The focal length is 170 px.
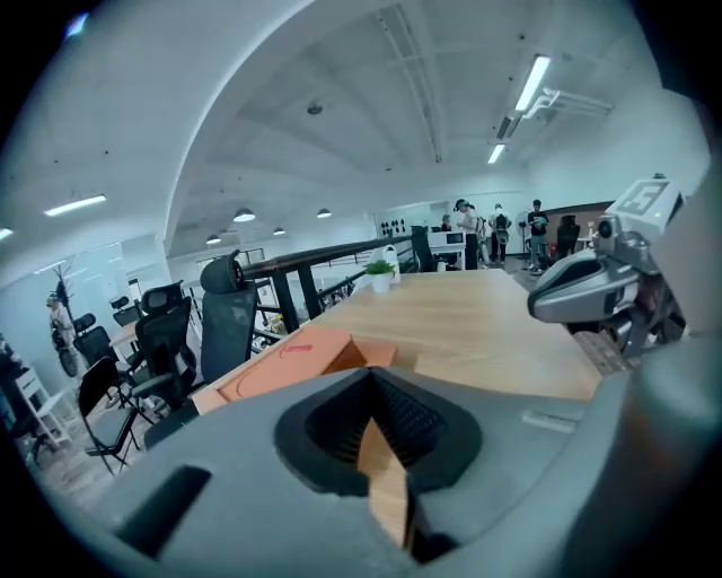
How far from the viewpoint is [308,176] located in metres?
4.698

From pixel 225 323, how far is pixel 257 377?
1.847ft

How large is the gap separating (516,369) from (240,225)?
24.204 ft

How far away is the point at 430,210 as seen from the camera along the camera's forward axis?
210.70 inches

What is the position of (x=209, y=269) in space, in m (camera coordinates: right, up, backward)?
(-0.754, 0.085, -0.653)

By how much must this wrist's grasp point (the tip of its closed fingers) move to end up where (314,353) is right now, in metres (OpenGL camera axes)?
(-0.107, -0.077, -0.199)

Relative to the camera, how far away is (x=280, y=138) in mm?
2712

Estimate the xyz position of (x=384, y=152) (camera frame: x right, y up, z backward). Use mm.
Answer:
(547, 3888, -4189)

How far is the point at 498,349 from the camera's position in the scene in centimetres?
30.6

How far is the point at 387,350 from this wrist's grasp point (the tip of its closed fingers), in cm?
22.8

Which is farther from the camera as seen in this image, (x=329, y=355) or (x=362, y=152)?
(x=362, y=152)

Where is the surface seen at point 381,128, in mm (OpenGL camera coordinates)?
(382, 3660, -3076)

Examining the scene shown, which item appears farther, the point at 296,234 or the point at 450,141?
the point at 296,234

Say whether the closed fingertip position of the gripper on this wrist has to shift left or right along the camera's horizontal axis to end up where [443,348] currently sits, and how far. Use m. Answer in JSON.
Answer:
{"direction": "right", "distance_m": 0.174}

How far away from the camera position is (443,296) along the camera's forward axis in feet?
2.159

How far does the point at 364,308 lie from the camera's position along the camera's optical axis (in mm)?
683

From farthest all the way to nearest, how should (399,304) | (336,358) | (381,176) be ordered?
(381,176)
(399,304)
(336,358)

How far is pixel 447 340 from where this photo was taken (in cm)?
38.6

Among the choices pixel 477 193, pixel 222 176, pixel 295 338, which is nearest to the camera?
pixel 295 338

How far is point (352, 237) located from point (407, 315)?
18.147ft

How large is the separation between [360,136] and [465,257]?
12.037 feet

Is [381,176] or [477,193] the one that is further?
[381,176]

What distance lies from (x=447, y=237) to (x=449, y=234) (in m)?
0.067

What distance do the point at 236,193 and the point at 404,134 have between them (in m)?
5.151

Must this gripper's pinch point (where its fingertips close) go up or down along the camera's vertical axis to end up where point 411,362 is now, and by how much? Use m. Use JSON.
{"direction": "down", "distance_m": 0.110}

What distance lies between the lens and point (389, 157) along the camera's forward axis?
4487mm

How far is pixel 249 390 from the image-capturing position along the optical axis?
8.63 inches
